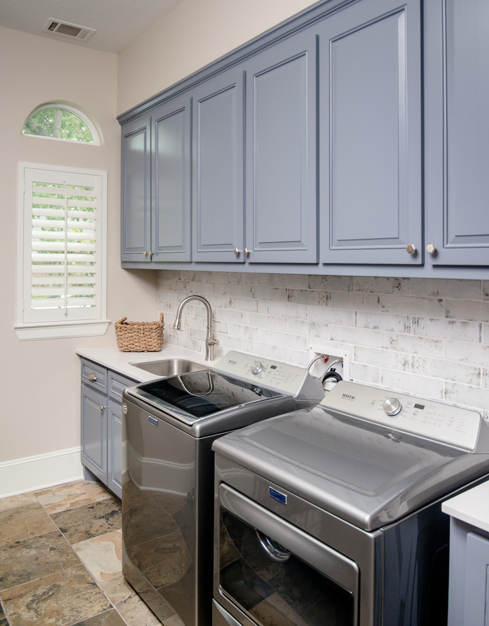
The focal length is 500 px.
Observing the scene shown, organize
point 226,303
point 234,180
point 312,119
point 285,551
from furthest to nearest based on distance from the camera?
point 226,303
point 234,180
point 312,119
point 285,551

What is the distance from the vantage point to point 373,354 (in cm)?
201

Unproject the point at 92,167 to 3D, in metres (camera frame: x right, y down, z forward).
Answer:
(-1.02, -0.97, 3.37)

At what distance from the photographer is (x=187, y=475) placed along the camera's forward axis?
179 cm

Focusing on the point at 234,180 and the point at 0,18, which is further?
the point at 0,18

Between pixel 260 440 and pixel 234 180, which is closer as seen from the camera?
pixel 260 440

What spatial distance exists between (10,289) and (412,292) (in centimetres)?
242

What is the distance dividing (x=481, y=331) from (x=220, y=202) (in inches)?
50.5

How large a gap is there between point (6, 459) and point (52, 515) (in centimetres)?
52

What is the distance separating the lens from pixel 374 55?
156cm

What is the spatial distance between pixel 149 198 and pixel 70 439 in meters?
1.70

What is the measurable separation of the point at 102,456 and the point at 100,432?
143 mm

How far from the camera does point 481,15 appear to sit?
1.28 m

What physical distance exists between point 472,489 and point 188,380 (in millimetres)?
1313

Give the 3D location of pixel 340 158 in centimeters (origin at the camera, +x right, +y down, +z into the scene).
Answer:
(32, -52, 170)

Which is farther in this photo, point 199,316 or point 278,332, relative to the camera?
point 199,316

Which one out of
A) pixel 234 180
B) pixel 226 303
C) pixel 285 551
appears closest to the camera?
pixel 285 551

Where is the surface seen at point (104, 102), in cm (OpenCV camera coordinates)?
(-94, -142, 340)

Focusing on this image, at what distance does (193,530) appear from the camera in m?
1.76

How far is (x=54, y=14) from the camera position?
2848 millimetres

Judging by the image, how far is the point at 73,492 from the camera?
3232mm

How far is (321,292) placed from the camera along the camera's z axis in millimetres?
2252

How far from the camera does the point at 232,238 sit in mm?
2293
